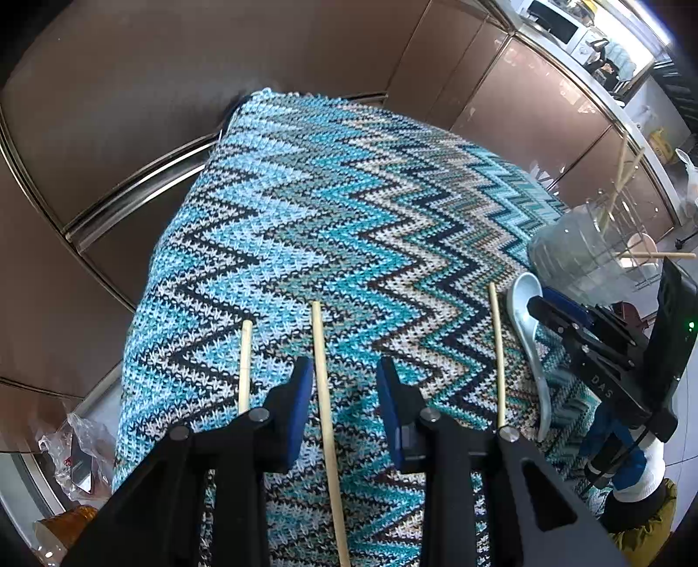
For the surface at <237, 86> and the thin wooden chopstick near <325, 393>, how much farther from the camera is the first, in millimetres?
approximately 73 mm

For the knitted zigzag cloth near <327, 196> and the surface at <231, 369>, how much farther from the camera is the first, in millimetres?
approximately 64 mm

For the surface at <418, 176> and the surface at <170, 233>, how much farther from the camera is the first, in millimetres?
approximately 82 mm

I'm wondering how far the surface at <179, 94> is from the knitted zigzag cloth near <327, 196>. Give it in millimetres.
approximately 192 mm

